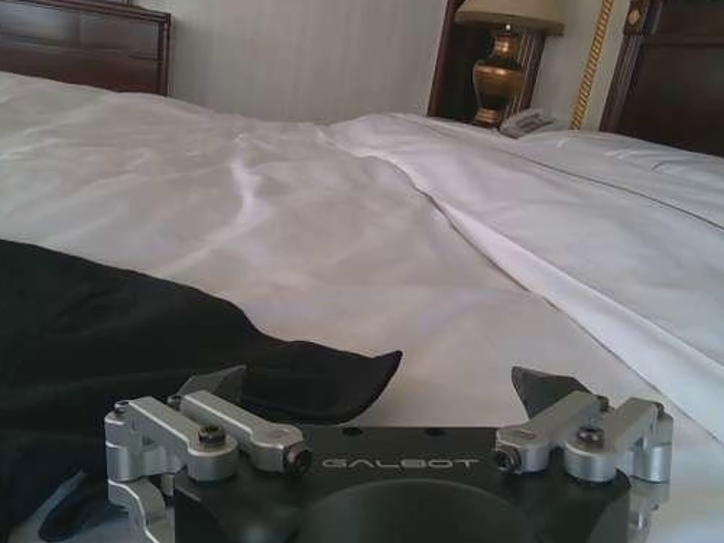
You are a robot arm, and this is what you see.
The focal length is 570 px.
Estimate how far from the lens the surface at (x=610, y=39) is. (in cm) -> 193.6 centimetres from the camera.
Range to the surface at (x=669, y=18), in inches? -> The surface at (x=669, y=18) sits about 64.8 inches away.
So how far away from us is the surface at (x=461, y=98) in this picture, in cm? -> 335.0 centimetres.
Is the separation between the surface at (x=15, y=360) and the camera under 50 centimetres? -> Yes.
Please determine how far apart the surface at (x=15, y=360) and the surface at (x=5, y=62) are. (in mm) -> approx 2797 millimetres
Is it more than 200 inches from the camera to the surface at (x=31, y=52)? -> No.
